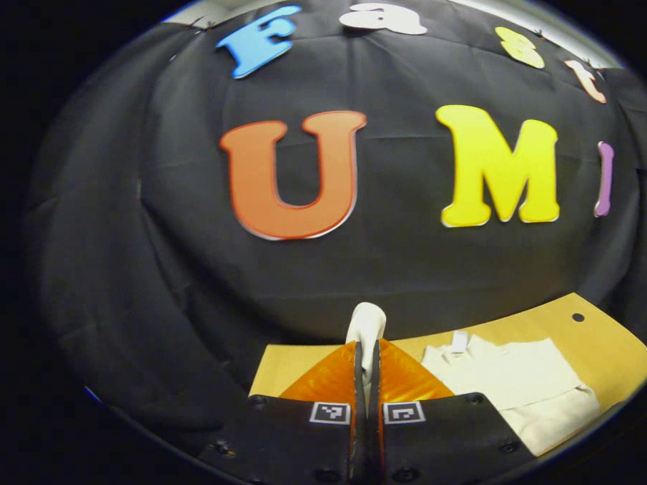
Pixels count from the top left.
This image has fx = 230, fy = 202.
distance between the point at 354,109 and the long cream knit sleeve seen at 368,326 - 0.424 m
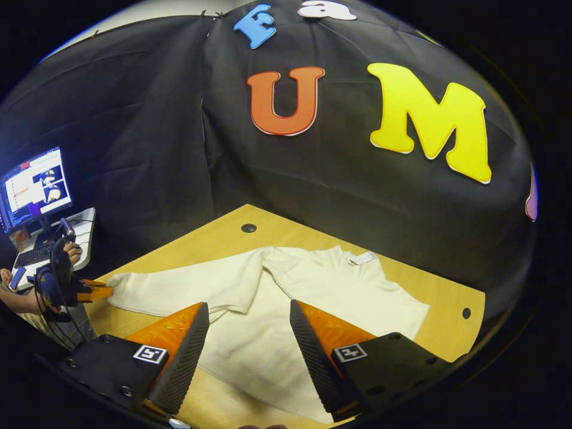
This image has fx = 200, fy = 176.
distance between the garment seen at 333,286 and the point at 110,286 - 0.575 m
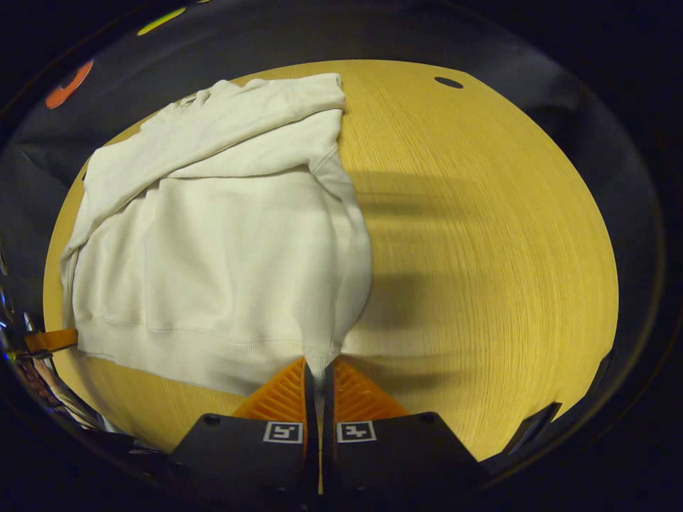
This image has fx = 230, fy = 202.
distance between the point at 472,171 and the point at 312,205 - 0.158 m
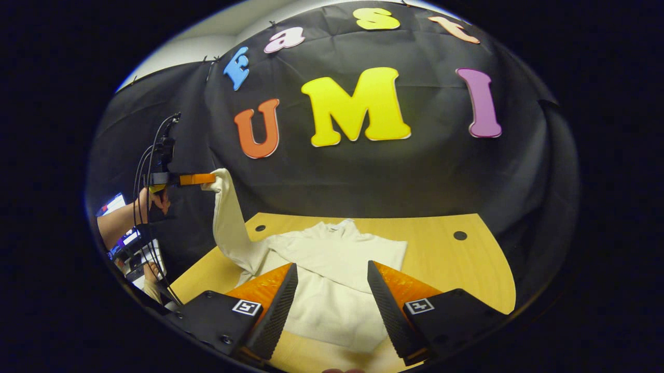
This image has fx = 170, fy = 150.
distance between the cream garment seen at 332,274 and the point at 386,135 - 0.519 m
